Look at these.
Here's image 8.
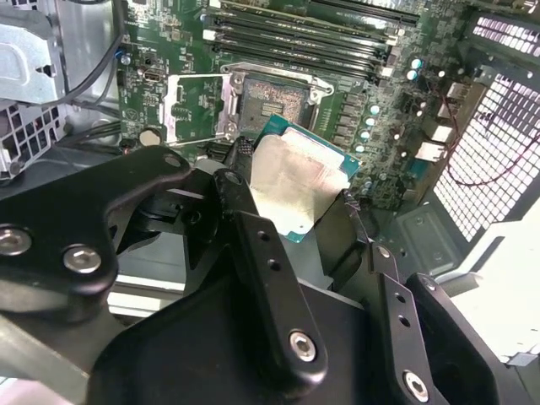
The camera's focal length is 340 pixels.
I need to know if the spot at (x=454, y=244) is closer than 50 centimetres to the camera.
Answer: yes
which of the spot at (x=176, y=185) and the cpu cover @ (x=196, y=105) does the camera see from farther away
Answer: the cpu cover @ (x=196, y=105)
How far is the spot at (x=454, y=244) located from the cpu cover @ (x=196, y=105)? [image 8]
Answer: about 25.6 centimetres
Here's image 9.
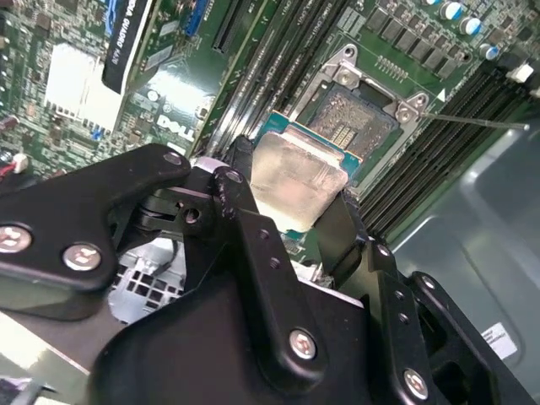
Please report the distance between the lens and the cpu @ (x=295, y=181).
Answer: about 14.5 centimetres
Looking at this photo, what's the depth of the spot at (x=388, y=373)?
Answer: about 6.6 centimetres
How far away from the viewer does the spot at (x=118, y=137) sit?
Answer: about 23.3 centimetres
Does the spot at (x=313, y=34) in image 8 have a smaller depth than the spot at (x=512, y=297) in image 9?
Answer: no
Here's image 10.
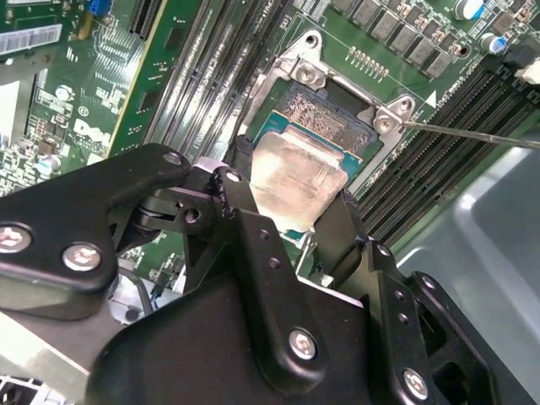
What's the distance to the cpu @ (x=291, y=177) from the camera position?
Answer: about 14.5 centimetres
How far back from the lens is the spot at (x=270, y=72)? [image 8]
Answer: about 29.3 centimetres
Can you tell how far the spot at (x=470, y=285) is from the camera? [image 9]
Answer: about 19.6 centimetres
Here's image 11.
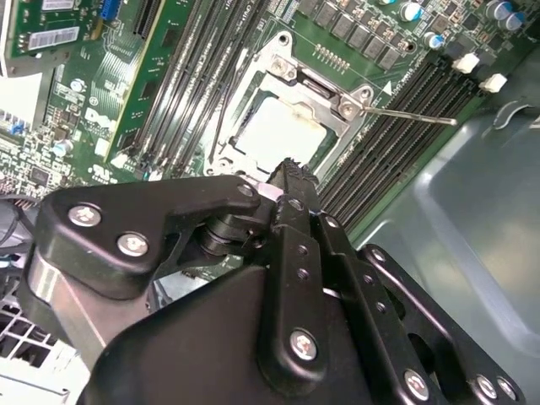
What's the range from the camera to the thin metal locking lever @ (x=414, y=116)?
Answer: about 19.6 centimetres
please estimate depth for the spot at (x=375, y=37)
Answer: about 17.3 centimetres
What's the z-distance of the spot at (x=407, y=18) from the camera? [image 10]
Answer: about 14.3 centimetres
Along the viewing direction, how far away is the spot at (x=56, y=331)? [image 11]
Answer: about 7.5 centimetres
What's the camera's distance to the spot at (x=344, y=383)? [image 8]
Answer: about 6.7 centimetres
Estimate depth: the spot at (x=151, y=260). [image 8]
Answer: about 25.4 centimetres
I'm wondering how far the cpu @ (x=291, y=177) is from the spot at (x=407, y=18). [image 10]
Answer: about 8.5 centimetres
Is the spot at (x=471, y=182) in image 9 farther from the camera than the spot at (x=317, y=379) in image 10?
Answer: yes
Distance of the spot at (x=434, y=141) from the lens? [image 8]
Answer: about 30.2 centimetres
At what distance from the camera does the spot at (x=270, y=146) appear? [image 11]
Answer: about 20.7 centimetres
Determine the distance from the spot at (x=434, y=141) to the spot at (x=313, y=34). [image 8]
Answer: about 14.3 centimetres
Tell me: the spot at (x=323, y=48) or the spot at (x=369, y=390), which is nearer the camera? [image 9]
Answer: the spot at (x=369, y=390)
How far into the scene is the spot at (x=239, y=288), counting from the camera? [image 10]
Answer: about 7.5 centimetres
